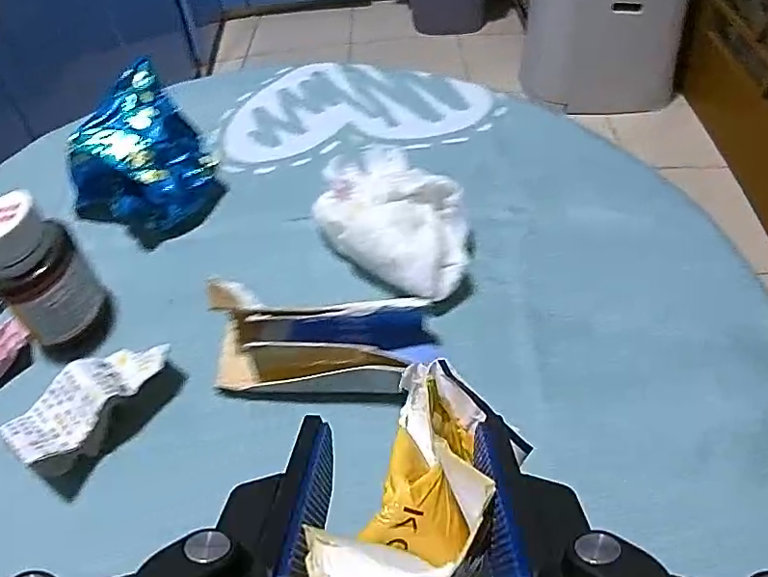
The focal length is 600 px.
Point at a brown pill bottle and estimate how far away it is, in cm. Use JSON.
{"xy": [41, 282], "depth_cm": 21.3}
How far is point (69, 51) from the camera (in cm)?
81.8
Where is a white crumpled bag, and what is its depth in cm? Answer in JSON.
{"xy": [394, 223], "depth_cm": 24.2}
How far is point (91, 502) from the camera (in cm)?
20.0
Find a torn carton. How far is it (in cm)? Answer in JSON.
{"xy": [310, 342], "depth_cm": 21.0}
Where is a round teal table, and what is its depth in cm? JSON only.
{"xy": [648, 352], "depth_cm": 22.8}
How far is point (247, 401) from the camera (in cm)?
22.5
